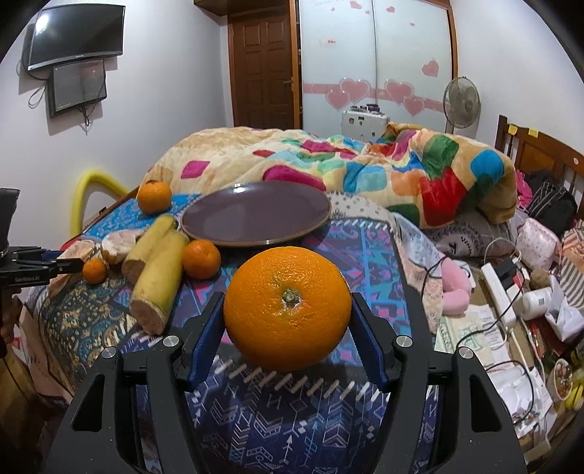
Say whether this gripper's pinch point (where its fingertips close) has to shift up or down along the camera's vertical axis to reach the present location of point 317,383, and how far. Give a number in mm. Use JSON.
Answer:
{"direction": "down", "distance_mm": 51}

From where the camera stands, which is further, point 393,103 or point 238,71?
point 238,71

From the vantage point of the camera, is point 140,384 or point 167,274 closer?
point 140,384

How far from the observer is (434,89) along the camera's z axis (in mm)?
1349

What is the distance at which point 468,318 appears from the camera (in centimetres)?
31.8

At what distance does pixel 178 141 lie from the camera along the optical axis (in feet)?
5.669

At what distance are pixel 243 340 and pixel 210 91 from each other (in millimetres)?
2745

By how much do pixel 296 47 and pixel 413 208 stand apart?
190.1cm

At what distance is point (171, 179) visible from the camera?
0.681m

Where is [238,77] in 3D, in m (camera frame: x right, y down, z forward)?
(-0.568, -2.010, 2.185)

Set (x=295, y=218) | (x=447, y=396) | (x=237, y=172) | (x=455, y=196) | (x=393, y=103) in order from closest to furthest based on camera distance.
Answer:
(x=447, y=396) < (x=295, y=218) < (x=455, y=196) < (x=237, y=172) < (x=393, y=103)

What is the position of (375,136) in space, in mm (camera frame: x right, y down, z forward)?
(677, -796, 1466)

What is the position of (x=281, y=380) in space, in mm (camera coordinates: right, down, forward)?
(-2, 86, 122)

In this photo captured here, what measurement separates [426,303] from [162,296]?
1.317ft

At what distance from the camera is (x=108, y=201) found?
110.4 centimetres

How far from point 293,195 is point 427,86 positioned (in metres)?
2.106

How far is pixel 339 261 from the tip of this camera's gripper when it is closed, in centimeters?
10.5

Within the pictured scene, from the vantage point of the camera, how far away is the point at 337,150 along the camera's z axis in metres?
0.905

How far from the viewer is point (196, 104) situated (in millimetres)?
1859

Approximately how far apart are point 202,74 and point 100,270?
99.06 inches

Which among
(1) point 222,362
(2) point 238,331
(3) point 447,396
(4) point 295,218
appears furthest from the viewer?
(4) point 295,218

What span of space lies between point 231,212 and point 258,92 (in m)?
2.644

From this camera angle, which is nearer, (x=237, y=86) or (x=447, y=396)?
(x=447, y=396)

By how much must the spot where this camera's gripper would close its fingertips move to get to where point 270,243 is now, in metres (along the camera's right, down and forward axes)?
(-0.015, -0.035, 0.081)

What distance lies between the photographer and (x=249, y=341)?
0.088 meters

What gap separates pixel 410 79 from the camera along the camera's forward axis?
1379mm

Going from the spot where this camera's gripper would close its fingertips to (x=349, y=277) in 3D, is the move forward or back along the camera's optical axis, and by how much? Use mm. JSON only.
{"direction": "forward", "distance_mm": 70}
